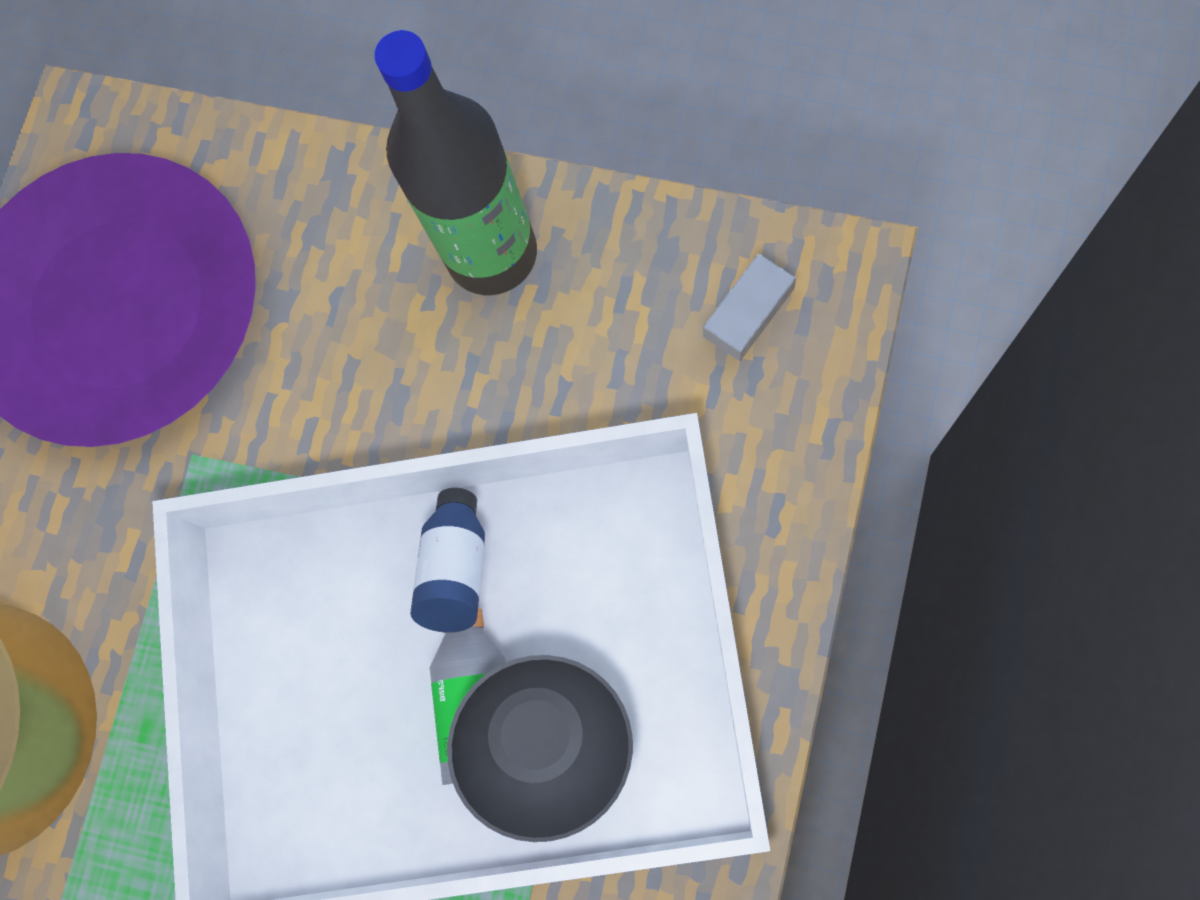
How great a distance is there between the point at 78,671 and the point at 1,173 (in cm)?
123.4

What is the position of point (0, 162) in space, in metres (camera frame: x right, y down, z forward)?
(-0.910, -0.436, 1.921)

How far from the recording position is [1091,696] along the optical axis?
2.248ft

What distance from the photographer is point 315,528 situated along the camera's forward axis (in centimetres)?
98.0

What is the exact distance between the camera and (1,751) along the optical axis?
0.96 metres

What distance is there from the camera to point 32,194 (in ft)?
3.45

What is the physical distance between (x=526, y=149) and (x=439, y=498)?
1.03 metres

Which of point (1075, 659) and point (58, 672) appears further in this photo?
point (58, 672)

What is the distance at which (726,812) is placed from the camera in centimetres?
90.4

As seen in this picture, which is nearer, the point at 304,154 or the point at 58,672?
the point at 58,672

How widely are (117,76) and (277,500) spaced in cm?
127.7

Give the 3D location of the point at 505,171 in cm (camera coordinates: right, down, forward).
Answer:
(-6.5, -19.2, 87.3)

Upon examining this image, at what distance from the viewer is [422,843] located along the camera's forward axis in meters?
0.92

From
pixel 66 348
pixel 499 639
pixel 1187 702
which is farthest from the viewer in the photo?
pixel 66 348

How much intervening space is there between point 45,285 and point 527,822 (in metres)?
0.60

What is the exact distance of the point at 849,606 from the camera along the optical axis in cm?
165.3

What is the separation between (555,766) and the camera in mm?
882
